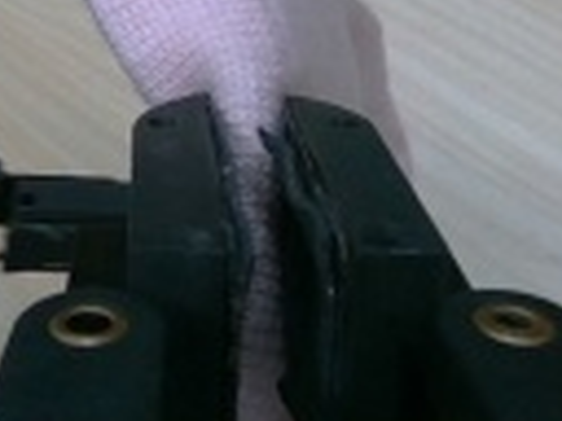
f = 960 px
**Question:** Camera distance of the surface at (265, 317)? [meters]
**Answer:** about 0.098 m

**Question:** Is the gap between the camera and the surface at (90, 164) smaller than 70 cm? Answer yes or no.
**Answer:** yes

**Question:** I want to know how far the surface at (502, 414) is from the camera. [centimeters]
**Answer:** about 6.5 cm

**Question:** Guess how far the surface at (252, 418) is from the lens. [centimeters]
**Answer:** about 10.3 cm

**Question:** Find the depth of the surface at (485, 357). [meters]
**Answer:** about 0.070 m

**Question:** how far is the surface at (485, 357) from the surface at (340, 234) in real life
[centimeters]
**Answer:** about 1.6 cm

